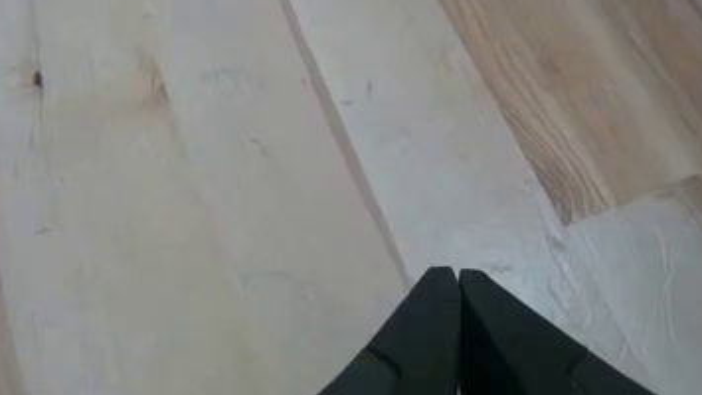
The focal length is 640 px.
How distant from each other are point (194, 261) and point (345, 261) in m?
0.038

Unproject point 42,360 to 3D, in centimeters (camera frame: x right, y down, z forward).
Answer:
(-7.3, 3.9, 15.9)

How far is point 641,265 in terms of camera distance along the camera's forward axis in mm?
163

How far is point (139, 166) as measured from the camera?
0.590 feet

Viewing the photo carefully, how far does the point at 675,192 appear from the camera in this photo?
171 millimetres

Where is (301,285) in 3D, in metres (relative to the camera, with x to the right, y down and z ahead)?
(-0.012, 0.022, 0.165)

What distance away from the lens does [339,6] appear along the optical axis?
0.658ft

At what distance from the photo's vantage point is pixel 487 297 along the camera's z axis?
0.090 metres

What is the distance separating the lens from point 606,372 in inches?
2.64

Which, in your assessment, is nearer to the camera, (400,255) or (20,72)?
(400,255)

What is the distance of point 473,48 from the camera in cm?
19.3

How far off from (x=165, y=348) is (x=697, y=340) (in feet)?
0.430

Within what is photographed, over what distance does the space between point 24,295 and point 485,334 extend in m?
0.131

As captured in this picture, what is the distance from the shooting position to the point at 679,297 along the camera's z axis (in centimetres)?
15.9

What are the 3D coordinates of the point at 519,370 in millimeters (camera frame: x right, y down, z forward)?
(18, 18, 68)

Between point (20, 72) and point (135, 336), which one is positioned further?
point (20, 72)

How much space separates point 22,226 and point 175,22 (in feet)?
0.241

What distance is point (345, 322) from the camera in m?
0.160

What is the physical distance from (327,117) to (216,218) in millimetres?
42

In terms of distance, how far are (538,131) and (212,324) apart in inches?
4.04
